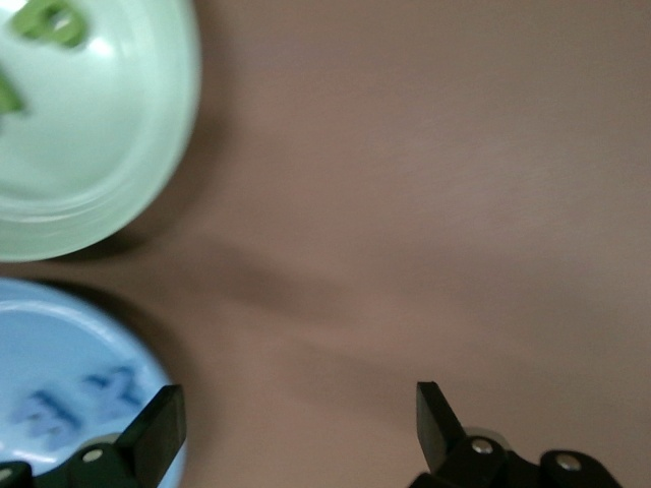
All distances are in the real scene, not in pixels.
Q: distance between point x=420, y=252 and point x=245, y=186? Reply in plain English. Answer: The Euclidean distance from point x=420, y=252 to point x=245, y=186 measures 11 centimetres.
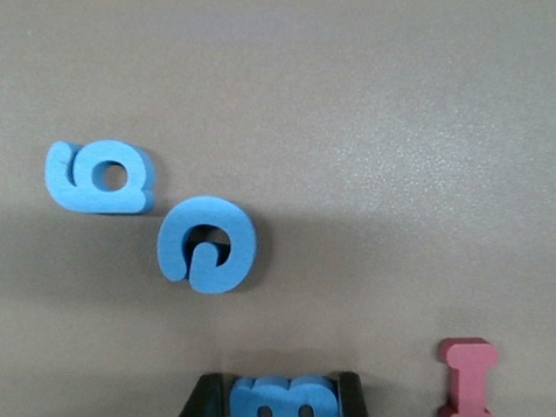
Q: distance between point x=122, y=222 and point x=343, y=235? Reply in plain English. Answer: The Euclidean distance from point x=122, y=222 to point x=343, y=235 measures 8 centimetres.
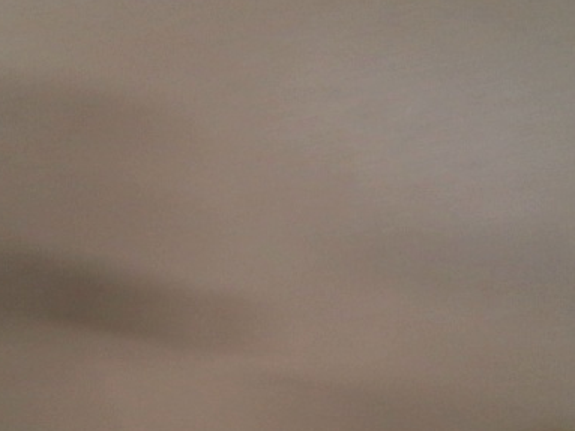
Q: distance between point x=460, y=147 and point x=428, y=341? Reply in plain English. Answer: The Euclidean distance from point x=460, y=147 to point x=428, y=341 measures 10 centimetres.
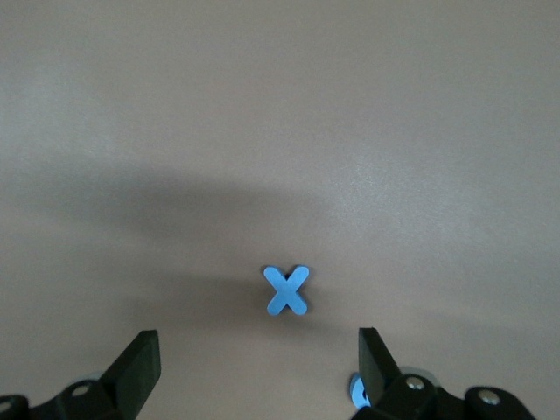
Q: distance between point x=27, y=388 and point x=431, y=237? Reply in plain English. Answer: The Euclidean distance from point x=27, y=388 to point x=431, y=237 measures 30 centimetres.
